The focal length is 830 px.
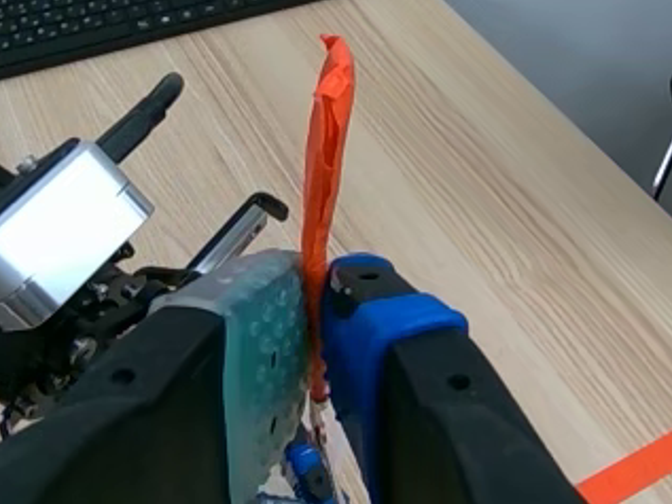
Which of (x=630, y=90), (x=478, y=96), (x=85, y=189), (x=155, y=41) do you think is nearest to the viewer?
(x=85, y=189)

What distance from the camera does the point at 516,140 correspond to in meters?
0.637

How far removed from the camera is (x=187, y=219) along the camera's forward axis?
1.941ft

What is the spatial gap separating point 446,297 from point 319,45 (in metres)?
0.288

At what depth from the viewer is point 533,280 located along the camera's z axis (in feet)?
1.795

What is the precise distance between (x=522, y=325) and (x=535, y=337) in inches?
0.47

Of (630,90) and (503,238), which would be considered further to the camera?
(630,90)

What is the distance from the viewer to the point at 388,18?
0.744 m

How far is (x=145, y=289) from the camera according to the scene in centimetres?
26.9

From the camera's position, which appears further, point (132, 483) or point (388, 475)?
point (388, 475)

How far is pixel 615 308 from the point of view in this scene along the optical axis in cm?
53.0

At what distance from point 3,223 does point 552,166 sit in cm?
48.9

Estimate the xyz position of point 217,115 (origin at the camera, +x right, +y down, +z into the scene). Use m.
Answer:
(-0.092, -0.107, 0.663)

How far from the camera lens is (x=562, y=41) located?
912 mm

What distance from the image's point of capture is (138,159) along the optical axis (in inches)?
24.85

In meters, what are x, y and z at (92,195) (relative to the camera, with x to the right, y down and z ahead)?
(-0.058, -0.013, 0.205)

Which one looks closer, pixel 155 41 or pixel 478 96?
pixel 478 96

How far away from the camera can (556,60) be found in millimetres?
934

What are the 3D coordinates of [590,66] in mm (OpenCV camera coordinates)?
(289, -211, 925)

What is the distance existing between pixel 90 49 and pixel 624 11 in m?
0.542

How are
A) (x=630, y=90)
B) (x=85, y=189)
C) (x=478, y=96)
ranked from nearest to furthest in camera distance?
(x=85, y=189) → (x=478, y=96) → (x=630, y=90)

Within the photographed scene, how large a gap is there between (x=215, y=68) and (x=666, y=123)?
54.8 cm

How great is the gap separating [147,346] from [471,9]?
0.883 metres
